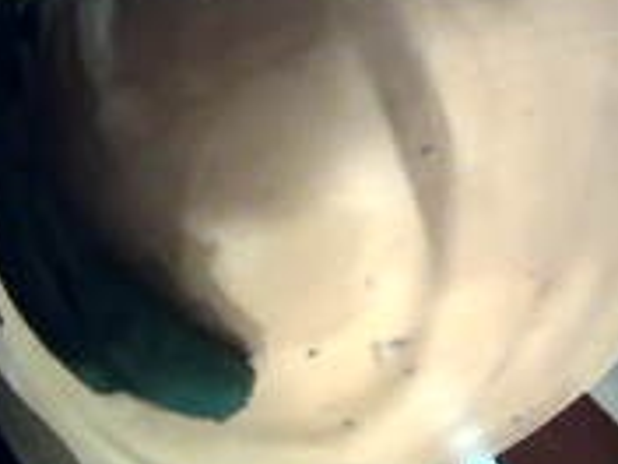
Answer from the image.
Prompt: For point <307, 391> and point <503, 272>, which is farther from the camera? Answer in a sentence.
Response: Between point <307, 391> and point <503, 272>, the object deeper in the scene is point <307, 391>.

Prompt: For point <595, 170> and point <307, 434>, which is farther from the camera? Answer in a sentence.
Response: Between point <595, 170> and point <307, 434>, the object deeper in the scene is point <307, 434>.

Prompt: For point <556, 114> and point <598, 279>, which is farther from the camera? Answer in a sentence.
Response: Between point <556, 114> and point <598, 279>, the object deeper in the scene is point <598, 279>.

